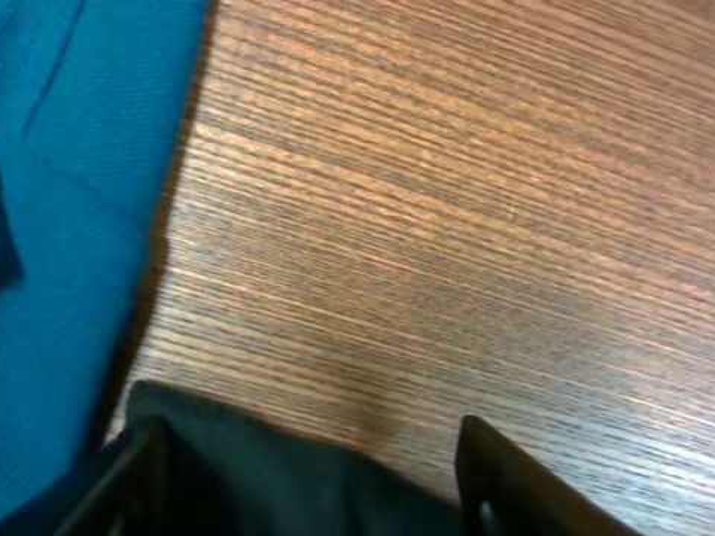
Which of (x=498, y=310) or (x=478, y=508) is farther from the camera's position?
(x=498, y=310)

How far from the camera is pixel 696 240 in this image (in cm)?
13.5

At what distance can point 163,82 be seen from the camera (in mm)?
102

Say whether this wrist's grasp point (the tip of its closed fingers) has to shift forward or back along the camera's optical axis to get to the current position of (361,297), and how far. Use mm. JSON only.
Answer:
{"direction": "forward", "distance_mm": 19}

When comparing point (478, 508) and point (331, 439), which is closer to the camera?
point (478, 508)

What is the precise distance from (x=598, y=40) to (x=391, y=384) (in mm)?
107

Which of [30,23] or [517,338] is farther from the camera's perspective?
[517,338]

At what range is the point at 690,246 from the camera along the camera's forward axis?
134mm

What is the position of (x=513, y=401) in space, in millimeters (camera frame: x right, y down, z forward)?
(37, 32, 119)

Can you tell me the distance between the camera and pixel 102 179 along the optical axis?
0.316ft

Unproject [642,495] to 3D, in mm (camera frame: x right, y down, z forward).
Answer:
(70, 56, 124)

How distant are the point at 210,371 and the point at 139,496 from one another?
3.2cm

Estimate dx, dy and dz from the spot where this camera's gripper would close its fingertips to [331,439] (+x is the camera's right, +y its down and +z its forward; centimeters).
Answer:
(0.3, 0.5, 1.4)

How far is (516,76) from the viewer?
12.8 centimetres

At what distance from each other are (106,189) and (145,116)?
18mm

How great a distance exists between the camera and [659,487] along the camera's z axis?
125mm

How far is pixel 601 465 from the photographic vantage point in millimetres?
123

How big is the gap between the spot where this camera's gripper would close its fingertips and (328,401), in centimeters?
1.6

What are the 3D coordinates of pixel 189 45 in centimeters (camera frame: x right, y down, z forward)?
(-3.8, -5.0, 10.6)

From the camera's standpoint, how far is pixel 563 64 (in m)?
0.131

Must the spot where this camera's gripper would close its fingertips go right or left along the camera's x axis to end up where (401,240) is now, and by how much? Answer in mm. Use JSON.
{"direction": "right", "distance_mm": 19}

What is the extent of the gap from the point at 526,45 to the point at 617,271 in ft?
0.207

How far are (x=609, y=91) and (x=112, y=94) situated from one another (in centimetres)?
12.4

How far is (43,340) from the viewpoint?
90mm
